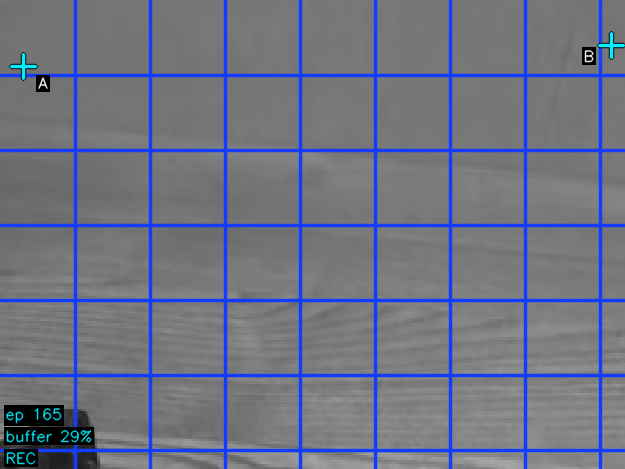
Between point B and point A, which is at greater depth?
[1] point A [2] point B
1
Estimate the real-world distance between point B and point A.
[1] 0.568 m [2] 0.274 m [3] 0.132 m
1
